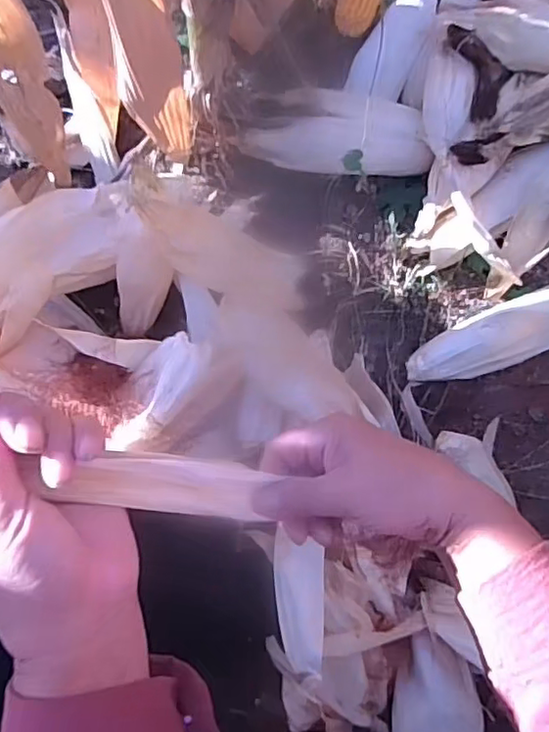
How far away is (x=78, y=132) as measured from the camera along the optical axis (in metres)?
0.693

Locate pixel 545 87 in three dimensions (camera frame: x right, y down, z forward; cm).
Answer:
(29.7, -30.3, 63.5)

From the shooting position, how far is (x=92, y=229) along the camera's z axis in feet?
2.049

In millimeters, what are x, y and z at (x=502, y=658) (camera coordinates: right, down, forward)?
(124, 158, 309)

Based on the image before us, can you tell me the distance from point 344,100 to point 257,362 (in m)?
0.353

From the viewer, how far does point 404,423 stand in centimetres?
65.6

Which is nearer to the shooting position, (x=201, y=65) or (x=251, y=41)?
(x=201, y=65)

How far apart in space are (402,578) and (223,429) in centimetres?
24.3

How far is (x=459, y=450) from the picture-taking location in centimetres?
59.2

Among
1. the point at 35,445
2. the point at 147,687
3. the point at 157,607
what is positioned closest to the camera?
the point at 35,445

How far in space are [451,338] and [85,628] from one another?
20.28 inches

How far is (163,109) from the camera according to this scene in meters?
0.572

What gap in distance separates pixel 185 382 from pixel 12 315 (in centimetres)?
16.5

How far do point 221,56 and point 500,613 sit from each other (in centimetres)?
53.0

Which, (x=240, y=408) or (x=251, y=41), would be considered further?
(x=251, y=41)

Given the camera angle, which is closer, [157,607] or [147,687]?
[147,687]

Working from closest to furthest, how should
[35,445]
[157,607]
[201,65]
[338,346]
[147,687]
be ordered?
[35,445], [147,687], [201,65], [338,346], [157,607]

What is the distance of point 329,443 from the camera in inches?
13.35

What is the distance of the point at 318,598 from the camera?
50.6cm

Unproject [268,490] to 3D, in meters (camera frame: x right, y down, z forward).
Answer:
(-0.002, 0.073, 0.343)

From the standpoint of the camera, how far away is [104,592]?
270mm

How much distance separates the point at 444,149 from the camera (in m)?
0.658

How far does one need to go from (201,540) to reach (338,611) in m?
0.406
